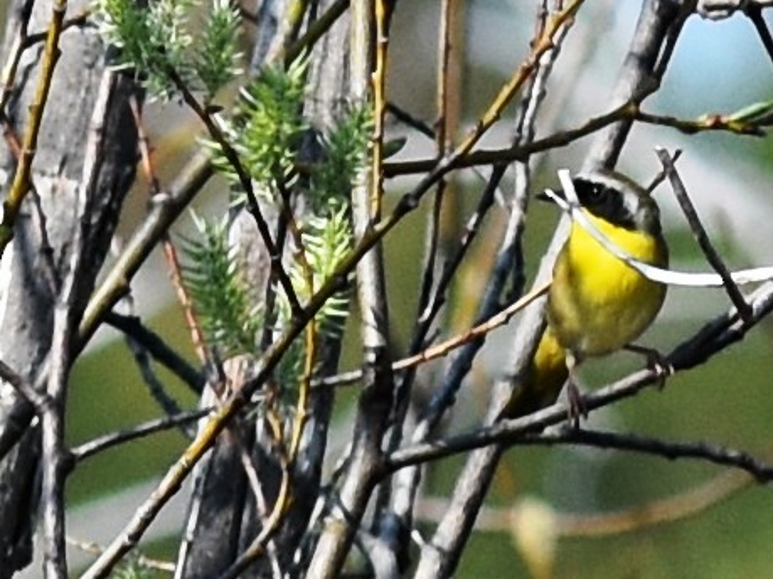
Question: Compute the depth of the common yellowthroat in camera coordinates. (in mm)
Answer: 1105 mm.

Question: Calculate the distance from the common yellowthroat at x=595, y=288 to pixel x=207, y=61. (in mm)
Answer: 431 mm.

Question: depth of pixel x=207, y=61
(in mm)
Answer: 691 mm.

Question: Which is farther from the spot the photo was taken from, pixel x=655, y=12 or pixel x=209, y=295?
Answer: Pixel x=655, y=12.

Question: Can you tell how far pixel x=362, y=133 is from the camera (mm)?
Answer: 701 mm.

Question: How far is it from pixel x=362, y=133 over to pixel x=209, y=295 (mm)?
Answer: 53 mm.

